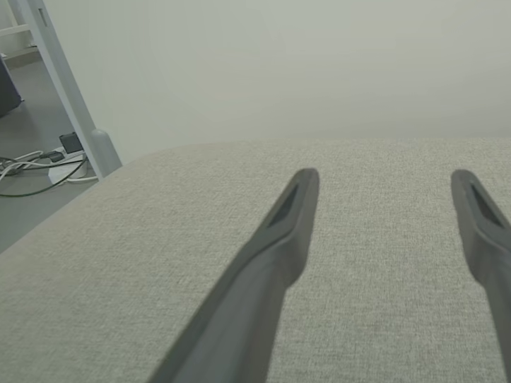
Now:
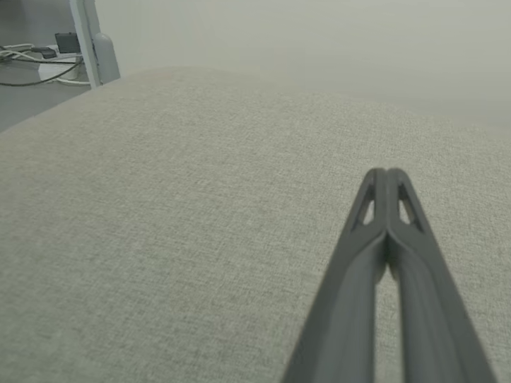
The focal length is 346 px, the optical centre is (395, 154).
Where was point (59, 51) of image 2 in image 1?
[66, 152]
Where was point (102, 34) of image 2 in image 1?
[97, 130]
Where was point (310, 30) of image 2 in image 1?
[292, 80]
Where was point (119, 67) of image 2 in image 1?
[120, 157]
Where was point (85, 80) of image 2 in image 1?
[93, 175]
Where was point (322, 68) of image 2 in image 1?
[313, 114]
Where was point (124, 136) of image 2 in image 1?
[105, 243]
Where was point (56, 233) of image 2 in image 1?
[36, 374]
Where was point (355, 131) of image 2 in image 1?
[345, 181]
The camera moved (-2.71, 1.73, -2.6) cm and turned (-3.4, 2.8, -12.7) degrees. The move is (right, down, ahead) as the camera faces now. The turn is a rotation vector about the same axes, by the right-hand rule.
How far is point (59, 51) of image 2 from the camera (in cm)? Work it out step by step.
Match in image 1: (66, 152)
Lens distortion: too large to triangulate
Depth ≈ 113.7 cm
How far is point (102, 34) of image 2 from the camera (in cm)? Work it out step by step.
Match in image 1: (97, 130)
Lens distortion: too large to triangulate
Depth ≈ 79.6 cm
